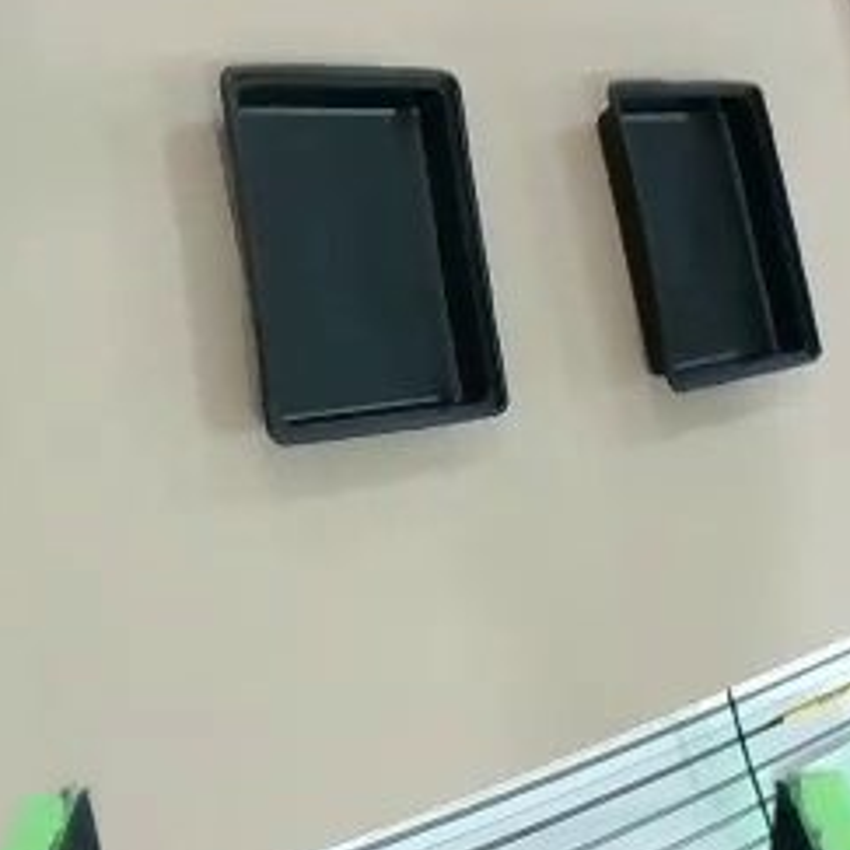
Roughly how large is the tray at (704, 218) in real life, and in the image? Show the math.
Physical size ≈ 19.2 cm
Edges: (677, 86), (740, 380)
Size in the image = √((740 − 677)² + (380 − 86)²) = 301 px
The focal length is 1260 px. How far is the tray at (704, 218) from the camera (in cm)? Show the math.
Depth = focal length × physical size / size in the image = 1260 × 19.2 / 301 = 80.4 cm
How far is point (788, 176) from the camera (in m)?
0.849
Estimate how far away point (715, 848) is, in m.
0.927
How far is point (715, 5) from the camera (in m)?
0.830
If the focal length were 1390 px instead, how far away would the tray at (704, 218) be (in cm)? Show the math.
Depth = focal length × physical size / size in the image = 1390 × 19.2 / 301 = 88.7 cm
